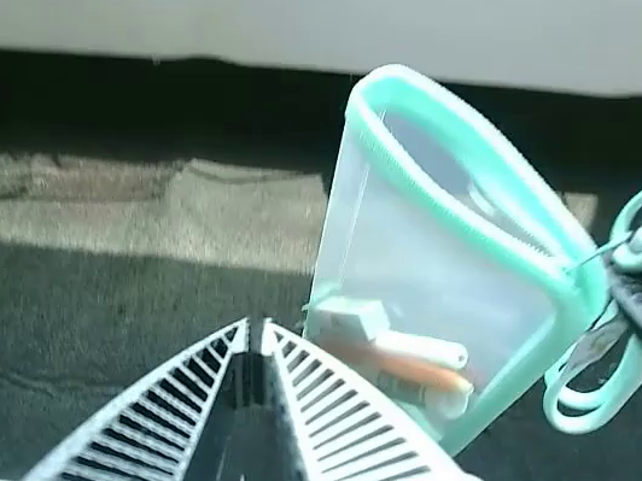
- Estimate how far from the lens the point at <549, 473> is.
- Looks like 343 mm.
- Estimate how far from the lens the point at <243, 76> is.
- Looks like 523 mm.
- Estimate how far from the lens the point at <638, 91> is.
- Looks like 513 mm.
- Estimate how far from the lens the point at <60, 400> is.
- Looks like 362 mm.
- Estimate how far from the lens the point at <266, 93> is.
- Looks like 514 mm.
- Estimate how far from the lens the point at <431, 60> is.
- Looks like 485 mm.
